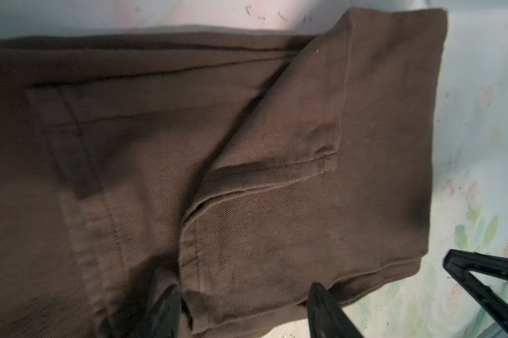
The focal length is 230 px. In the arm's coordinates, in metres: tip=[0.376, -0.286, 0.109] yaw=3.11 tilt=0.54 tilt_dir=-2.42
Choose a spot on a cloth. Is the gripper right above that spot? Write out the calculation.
Cloth: pixel (238, 159)
Going straight down, the gripper lands at: (197, 225)
Gap right in the picture ~ 0.028 m
Gap up in the picture ~ 0.041 m
Picture right, in the arm's axes = (cos(yaw), sin(yaw)) = (cos(3.11), sin(3.11)) = (-1.000, 0.032)
Picture up, in the arm's axes = (-sin(yaw), cos(yaw)) = (-0.032, -1.000)
Move = gap right * picture right + gap up * picture up = 0.028 * (-1.000, 0.032) + 0.041 * (-0.032, -1.000) = (-0.029, -0.040) m
Target = tip + move = (0.376, -0.286) + (-0.029, -0.040) = (0.347, -0.326) m
Distance to move = sqrt((-0.029)**2 + (-0.040)**2) = 0.049 m
Lined up (within 0.02 m)? 0.049 >= 0.02, so no
